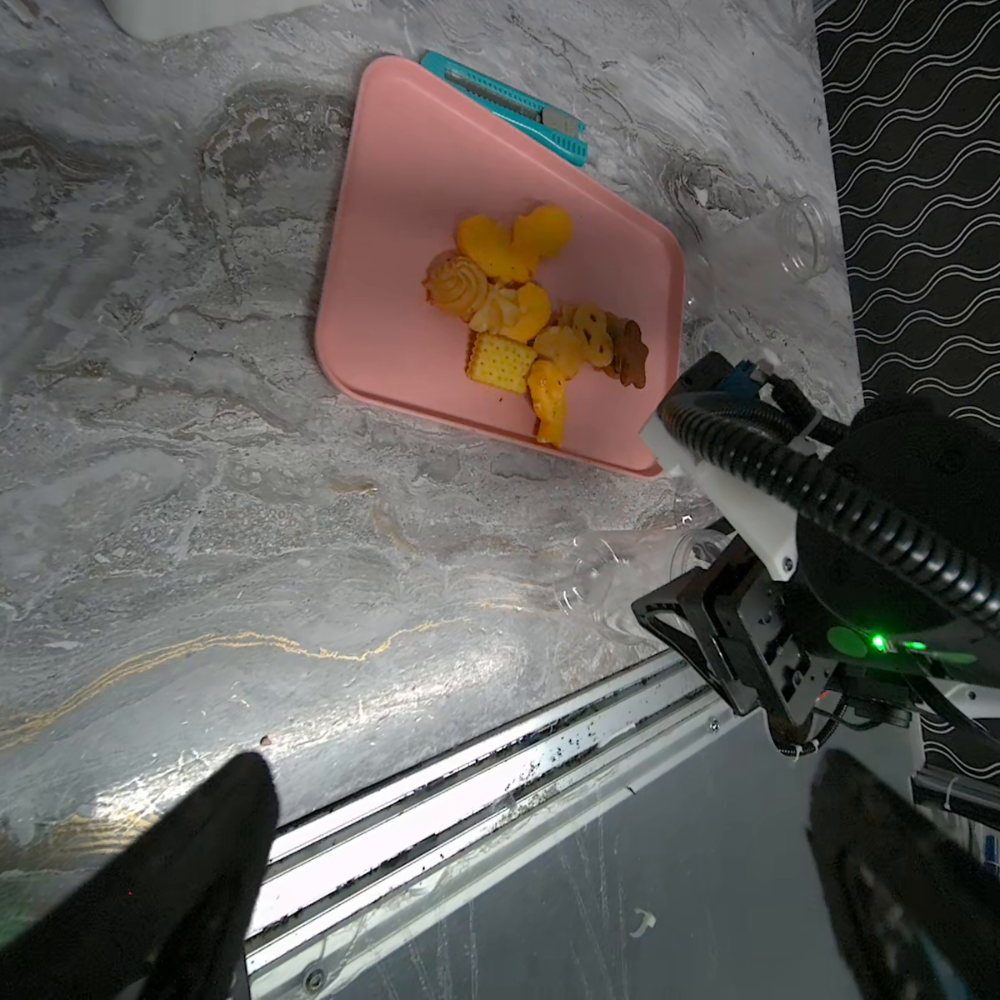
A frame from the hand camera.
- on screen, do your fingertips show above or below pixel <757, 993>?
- In the photo, the fingertips are above pixel <757, 993>.
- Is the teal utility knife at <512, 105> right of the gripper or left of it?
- Going by the photo, left.
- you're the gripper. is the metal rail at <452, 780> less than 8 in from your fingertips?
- No.
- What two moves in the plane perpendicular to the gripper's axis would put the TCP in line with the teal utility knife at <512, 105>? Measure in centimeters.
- Go 2.5 cm left and 12.9 cm up.
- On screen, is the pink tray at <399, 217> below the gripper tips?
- No.
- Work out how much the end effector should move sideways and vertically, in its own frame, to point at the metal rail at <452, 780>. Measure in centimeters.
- You'd move 6.1 cm left and 24.1 cm down.
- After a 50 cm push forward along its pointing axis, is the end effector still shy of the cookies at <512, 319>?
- No.
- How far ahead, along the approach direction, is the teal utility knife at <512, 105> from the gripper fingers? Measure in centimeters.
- Around 42.7 cm forward.
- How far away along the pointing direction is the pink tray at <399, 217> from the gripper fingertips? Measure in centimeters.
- About 33.4 cm, forward only.
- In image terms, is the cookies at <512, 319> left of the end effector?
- Yes.
